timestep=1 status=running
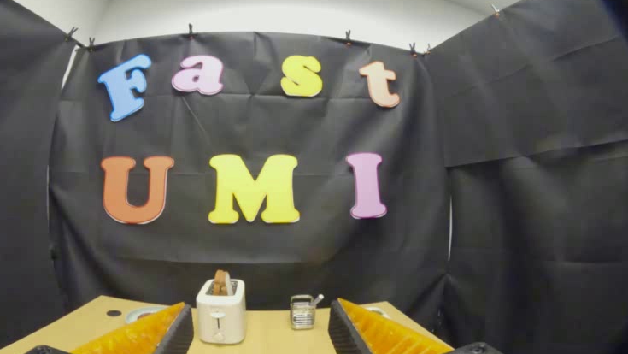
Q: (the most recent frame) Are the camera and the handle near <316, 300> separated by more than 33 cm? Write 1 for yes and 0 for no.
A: 1
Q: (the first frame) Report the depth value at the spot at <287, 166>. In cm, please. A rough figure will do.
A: 109 cm
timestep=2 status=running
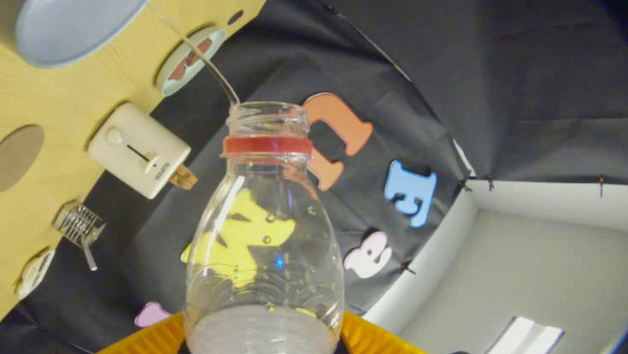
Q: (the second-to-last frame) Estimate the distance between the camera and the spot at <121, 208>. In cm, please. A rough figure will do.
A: 91 cm
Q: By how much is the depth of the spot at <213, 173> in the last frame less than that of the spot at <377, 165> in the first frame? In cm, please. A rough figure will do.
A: 36 cm
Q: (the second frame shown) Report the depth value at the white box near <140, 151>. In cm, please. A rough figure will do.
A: 41 cm
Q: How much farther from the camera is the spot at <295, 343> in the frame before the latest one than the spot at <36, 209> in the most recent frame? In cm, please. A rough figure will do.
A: 35 cm
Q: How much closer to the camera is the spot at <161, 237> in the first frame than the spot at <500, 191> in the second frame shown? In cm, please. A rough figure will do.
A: 83 cm
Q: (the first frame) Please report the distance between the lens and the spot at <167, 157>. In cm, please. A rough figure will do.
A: 100 cm
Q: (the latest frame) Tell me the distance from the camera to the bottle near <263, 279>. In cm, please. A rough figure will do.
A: 8 cm
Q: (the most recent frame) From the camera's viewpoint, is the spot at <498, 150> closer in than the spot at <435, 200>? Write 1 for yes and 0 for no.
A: 1
